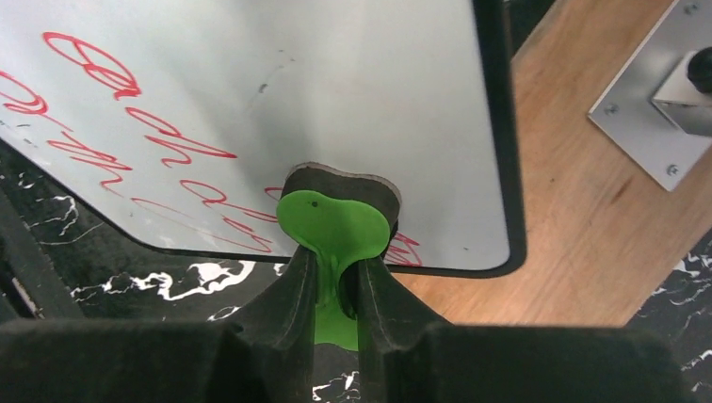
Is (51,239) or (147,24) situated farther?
(51,239)

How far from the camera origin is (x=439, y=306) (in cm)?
28.8

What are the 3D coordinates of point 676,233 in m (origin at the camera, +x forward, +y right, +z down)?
(0.318, 0.246, 0.024)

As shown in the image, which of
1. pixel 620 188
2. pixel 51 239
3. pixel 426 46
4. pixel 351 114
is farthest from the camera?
pixel 620 188

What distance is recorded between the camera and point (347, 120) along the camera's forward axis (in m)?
0.112

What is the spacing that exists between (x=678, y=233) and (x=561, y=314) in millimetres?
109

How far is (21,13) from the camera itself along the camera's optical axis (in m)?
0.109

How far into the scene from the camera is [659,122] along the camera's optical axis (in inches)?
10.97

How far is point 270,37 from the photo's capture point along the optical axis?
0.096 metres

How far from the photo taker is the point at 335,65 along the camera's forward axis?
98mm

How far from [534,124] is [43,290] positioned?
12.47 inches

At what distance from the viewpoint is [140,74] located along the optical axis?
117mm

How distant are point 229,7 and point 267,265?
193 millimetres

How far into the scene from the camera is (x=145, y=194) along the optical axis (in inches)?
7.23

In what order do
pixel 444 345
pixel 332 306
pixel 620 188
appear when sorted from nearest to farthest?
1. pixel 444 345
2. pixel 332 306
3. pixel 620 188

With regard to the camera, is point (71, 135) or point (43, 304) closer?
point (71, 135)

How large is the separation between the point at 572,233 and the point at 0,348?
1.053 ft

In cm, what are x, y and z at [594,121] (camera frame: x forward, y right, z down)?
(26.8, 15.5, -5.2)

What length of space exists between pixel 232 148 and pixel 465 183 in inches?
3.02

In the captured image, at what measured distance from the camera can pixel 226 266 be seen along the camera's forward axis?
0.256m

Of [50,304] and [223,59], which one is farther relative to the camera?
[50,304]

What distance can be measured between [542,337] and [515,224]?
104 millimetres

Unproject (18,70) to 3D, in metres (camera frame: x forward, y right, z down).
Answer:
(0.130, -0.112, -0.044)
